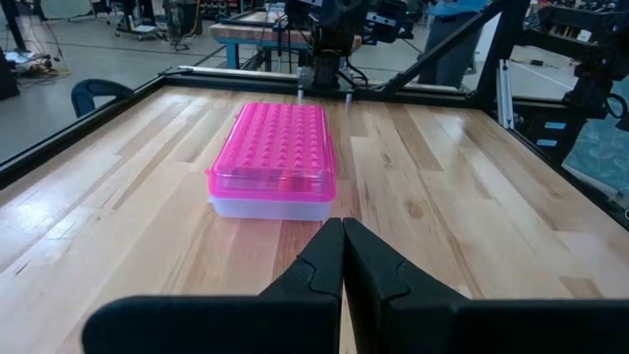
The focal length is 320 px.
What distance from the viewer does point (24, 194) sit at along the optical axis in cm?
35.4

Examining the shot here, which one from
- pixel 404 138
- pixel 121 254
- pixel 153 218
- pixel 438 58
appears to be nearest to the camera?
pixel 121 254

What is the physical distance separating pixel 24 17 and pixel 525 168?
5075 mm

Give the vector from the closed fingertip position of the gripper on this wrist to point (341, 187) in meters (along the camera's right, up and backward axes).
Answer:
(0.022, 0.010, -0.300)

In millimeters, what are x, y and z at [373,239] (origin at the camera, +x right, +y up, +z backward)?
(16, -16, -87)

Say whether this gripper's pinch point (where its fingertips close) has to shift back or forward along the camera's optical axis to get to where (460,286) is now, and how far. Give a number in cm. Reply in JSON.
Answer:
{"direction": "forward", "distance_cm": 17.4}

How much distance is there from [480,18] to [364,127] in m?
0.342

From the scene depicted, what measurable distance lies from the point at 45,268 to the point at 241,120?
24.9 centimetres

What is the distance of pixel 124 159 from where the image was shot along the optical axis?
42.9 centimetres

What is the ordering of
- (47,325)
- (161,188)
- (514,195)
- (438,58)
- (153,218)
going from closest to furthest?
1. (47,325)
2. (153,218)
3. (161,188)
4. (514,195)
5. (438,58)

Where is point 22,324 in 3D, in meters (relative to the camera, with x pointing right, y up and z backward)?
(-0.213, -0.105, -0.228)

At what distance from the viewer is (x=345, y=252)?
0.274ft

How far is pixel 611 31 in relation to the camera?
25.65 inches

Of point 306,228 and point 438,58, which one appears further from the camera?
point 438,58

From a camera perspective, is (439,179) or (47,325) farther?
(439,179)

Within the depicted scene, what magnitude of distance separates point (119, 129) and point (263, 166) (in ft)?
1.096

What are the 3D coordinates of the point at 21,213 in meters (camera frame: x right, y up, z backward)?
(-0.307, -0.035, -0.326)

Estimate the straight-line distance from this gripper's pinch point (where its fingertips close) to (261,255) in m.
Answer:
0.207

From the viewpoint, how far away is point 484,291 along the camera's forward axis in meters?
0.280

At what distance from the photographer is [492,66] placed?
698 mm

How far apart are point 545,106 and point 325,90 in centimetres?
51.9

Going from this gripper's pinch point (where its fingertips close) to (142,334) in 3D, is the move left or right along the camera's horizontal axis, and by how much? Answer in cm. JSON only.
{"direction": "left", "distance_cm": 2.9}

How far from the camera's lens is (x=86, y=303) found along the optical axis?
0.802 ft

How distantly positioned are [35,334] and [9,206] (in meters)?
0.189

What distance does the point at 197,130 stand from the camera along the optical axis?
523 mm

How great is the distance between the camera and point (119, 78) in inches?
127.74
